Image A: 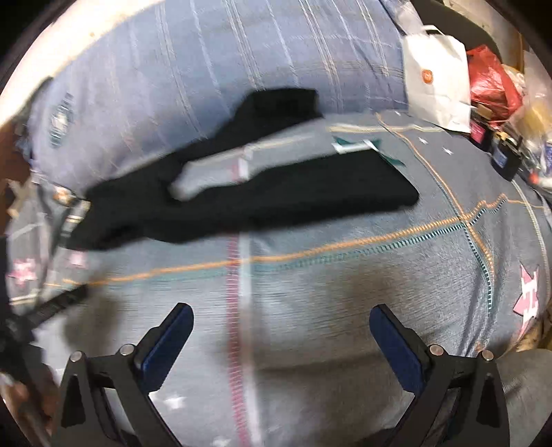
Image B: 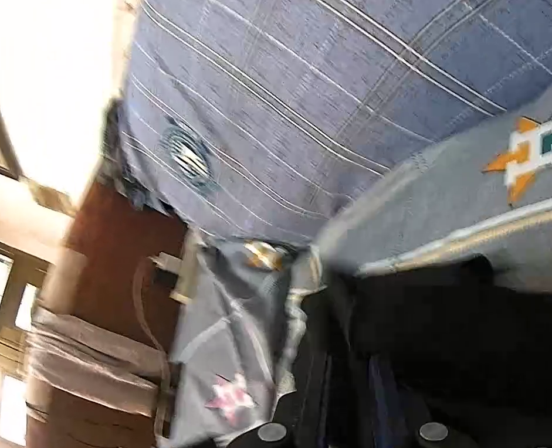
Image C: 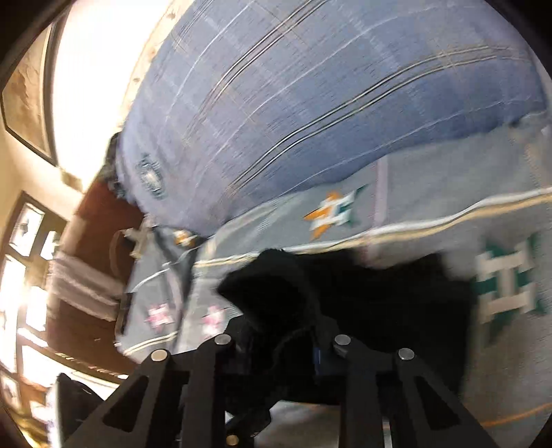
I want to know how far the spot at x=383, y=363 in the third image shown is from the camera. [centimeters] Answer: 6.4
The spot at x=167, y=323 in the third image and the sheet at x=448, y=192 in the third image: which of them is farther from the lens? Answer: spot at x=167, y=323 in the third image
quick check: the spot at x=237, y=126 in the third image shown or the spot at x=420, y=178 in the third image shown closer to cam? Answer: spot at x=420, y=178 in the third image shown
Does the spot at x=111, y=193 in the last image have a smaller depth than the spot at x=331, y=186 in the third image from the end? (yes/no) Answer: no
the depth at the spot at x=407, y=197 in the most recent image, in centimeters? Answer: 22.1
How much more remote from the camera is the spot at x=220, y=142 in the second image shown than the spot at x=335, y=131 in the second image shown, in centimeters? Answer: 12.7
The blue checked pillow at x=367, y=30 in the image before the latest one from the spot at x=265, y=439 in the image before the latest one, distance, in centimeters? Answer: 32.4
